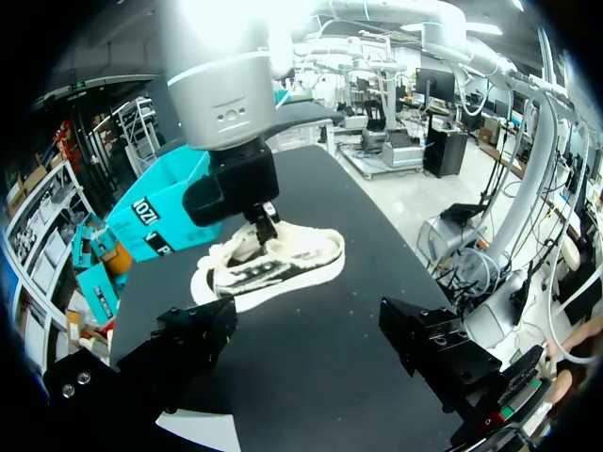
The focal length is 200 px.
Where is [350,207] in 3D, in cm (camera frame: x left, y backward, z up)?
(-9.5, -44.0, 5.5)

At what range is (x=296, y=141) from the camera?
3.216 meters

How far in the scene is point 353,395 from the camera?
0.181 meters

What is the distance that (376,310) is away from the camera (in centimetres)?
26.5

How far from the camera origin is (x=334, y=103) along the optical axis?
3.795m

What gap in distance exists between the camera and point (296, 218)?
1.423ft

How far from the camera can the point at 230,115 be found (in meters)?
0.133

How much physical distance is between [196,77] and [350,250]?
33.7 centimetres

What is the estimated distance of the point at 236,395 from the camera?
0.622 ft

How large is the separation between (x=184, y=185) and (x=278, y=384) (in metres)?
0.363

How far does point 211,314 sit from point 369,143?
244.5 centimetres

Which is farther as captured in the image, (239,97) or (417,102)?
(417,102)

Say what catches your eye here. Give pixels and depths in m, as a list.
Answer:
- shoe (273, 269): 0.258 m

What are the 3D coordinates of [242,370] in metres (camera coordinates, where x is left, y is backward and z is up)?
(0.091, -0.219, -0.194)

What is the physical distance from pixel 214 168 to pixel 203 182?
6.0 centimetres

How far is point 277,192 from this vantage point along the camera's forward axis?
0.718 feet

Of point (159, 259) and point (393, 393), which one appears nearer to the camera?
point (393, 393)

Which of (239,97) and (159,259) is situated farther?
(159,259)
